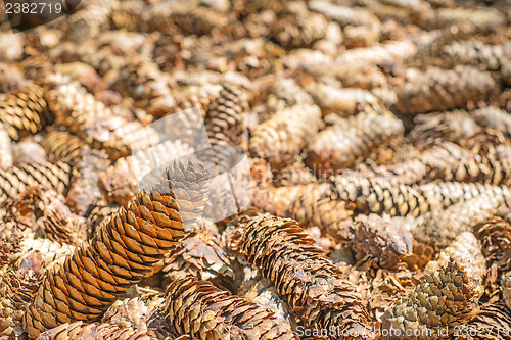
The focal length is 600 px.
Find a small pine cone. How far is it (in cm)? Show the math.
Position in the image: (120, 252)
Edges: (28, 332), (207, 175)
Apparent size = √((207 − 28)² + (332 − 175)²) = 238 px
Actual size ≈ 11.5 cm
Distance from the camera = focal length × actual size / apparent size = 600 × 11.5 / 238 = 29.0 cm
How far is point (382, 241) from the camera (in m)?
0.32
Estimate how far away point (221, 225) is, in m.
0.34
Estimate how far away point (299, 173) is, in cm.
37.4
